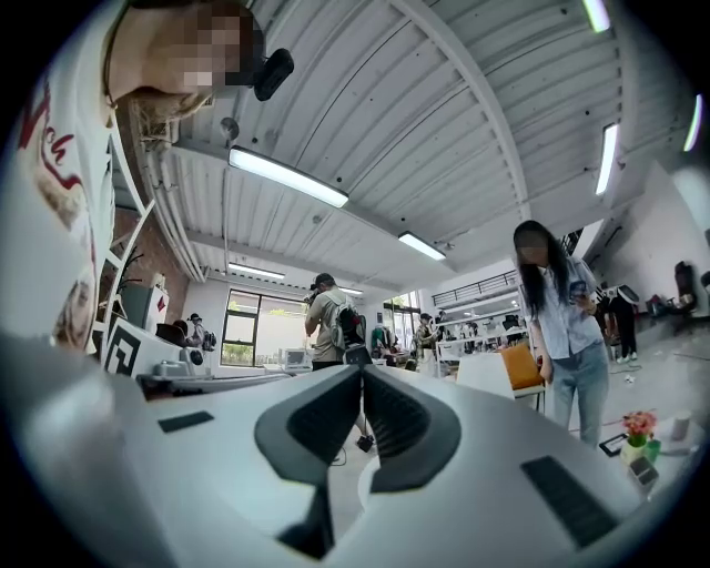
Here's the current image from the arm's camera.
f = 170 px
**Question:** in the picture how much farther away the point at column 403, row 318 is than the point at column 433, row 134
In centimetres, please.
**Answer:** 496

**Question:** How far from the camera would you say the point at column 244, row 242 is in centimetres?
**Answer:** 289

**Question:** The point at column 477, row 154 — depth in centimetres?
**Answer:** 140

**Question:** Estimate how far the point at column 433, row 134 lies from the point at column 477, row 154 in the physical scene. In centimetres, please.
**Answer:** 63

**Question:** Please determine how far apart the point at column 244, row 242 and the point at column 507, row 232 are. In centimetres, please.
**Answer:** 536

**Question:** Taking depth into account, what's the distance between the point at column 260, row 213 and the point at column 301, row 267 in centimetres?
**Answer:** 158

